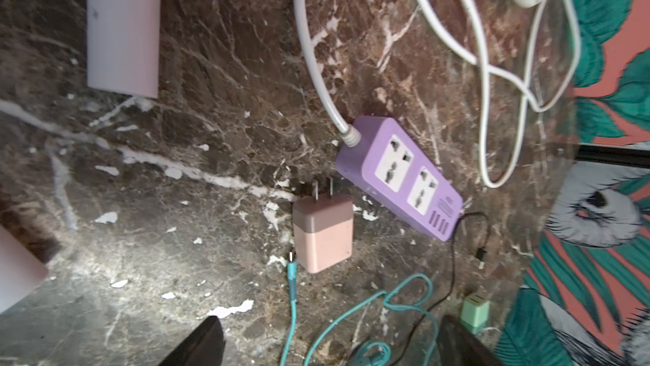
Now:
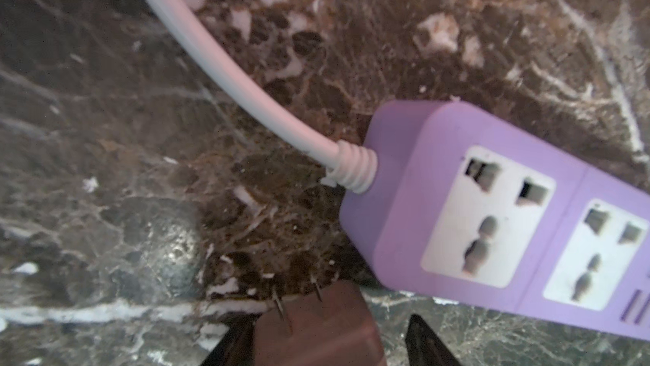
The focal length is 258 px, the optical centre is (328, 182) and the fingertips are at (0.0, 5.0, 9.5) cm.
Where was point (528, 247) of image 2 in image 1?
[404, 178]
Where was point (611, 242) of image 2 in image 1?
[427, 185]
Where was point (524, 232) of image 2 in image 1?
[403, 171]
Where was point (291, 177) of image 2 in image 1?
[322, 136]
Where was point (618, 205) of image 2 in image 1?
[429, 171]
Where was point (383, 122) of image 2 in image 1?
[361, 121]
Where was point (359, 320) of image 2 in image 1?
[346, 199]
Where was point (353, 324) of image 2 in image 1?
[345, 200]
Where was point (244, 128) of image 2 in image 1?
[311, 109]
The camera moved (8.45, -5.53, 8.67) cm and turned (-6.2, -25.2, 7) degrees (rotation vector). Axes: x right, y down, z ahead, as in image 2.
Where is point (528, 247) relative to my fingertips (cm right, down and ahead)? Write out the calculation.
Match in image 1: (404, 178)
Lens distortion: small
With the camera's turn undone = (404, 178) rotated by (6.2, 25.2, -7) degrees = (555, 124)
Shift in y = 124 − 247 = -123 px
Pixels from centre = 124 − 182 = -58 px
Depth = (focal length × move down − pixels from centre × move ahead) ÷ shift = (258 × (-5.53) − (-58) × 8.67) ÷ (-123) = (-1426.74 − (-502.86)) ÷ (-123) = -923.88 ÷ (-123) = 7.5 cm
Right of the camera = (x − centre x) × depth ÷ focal length = (528 − 328) × 7.5 ÷ 258 = 5.8 cm
Down from the camera = (y − centre y) × depth ÷ focal length = (247 − 182) × 7.5 ÷ 258 = 1.9 cm
From the fingertips = (right, down, depth) − fingertips = (5.8, 1.9, 7.5) − (0.0, 5.0, 9.5) = (5.8, -3.1, -2.0) cm
Between the fingers? no
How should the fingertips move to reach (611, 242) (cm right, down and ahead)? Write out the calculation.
Match in image 1: (427, 185)
Lens distortion: small
With the camera's turn undone = (427, 185) rotated by (6.2, 25.2, -7) degrees = (596, 127)
Shift in y = 127 − 242 = -115 px
Pixels from centre = 127 − 182 = -55 px
Depth = (focal length × move down − pixels from centre × move ahead) ÷ shift = (258 × (-5.53) − (-55) × 8.67) ÷ (-115) = (-1426.74 − (-476.85)) ÷ (-115) = -949.89 ÷ (-115) = 8.3 cm
Right of the camera = (x − centre x) × depth ÷ focal length = (611 − 328) × 8.3 ÷ 258 = 9.1 cm
Down from the camera = (y − centre y) × depth ÷ focal length = (242 − 182) × 8.3 ÷ 258 = 1.9 cm
From the fingertips = (right, down, depth) − fingertips = (9.1, 1.9, 8.3) − (0.0, 5.0, 9.5) = (9.1, -3.1, -1.2) cm
Between the fingers? no
